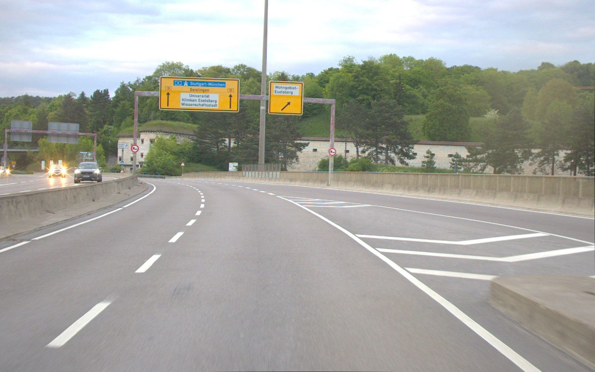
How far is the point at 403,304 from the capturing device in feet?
39.0

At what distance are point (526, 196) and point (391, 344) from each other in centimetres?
3286

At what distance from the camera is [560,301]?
10007 millimetres

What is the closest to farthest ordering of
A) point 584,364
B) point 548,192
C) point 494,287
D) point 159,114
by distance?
1. point 584,364
2. point 494,287
3. point 548,192
4. point 159,114

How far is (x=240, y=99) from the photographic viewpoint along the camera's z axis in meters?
77.3

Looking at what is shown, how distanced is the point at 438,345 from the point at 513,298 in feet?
6.40

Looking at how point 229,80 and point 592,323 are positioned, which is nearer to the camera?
point 592,323

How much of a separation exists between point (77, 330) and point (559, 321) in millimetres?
4390

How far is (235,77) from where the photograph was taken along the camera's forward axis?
77.0 metres

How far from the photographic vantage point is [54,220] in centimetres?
2655

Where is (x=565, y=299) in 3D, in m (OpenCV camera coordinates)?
(2.57, 1.11, 10.13)

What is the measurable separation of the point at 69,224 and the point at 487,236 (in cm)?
1058

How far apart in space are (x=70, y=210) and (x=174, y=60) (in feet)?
152

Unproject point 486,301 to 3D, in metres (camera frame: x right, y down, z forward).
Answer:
(2.17, 1.34, 12.05)

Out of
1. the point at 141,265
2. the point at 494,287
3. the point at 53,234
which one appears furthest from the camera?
the point at 53,234

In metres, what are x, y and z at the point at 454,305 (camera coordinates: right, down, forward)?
(1.76, 1.36, 11.78)

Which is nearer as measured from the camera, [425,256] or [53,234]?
[425,256]

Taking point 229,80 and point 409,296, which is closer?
point 409,296

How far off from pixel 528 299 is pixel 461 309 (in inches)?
49.0

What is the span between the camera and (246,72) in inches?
3043

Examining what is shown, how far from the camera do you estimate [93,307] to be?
11543 mm

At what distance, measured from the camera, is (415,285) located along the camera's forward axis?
45.0 ft

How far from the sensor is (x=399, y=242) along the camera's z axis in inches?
845
